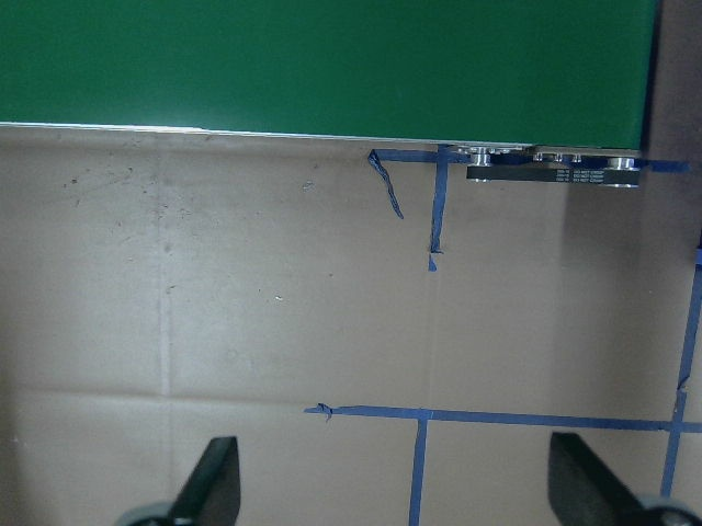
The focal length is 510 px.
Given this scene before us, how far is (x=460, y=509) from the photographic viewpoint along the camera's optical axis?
49.8 centimetres

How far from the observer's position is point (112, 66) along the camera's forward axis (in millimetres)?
374

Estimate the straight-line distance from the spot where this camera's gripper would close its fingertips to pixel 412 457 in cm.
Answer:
35.8

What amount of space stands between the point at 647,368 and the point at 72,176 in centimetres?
55.3

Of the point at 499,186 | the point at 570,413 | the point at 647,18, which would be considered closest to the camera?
the point at 647,18

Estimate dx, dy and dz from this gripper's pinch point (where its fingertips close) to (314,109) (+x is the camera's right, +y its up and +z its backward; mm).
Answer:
(-40, 171, -214)

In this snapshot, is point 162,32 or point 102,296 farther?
point 102,296

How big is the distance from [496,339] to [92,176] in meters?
0.395

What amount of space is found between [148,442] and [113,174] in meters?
0.257

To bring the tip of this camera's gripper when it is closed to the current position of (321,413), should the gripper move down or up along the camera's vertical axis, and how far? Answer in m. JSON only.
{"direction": "down", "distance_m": 0.086}

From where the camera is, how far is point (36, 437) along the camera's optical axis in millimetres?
498

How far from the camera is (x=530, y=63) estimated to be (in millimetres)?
366

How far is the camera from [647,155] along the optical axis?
0.442m

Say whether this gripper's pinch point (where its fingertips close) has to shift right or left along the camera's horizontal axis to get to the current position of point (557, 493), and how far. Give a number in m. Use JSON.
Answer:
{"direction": "right", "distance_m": 0.044}

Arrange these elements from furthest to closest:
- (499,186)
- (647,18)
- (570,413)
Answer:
(570,413)
(499,186)
(647,18)

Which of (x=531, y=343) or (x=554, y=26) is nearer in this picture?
(x=554, y=26)

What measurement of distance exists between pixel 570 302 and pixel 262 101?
1.048ft

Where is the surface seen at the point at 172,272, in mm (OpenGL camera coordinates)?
(-166, -8, -469)

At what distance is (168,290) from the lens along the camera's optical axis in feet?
1.548

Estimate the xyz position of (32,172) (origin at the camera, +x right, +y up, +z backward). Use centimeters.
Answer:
(-28.9, 8.2, -45.8)

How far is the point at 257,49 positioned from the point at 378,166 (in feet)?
0.459

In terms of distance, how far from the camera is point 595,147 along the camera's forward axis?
1.215ft

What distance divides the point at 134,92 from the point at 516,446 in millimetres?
451

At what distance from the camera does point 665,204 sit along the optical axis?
0.448 m

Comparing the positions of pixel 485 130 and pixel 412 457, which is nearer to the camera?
pixel 485 130

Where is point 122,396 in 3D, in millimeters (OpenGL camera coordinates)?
(-222, -128, -489)

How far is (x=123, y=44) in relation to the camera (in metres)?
0.372
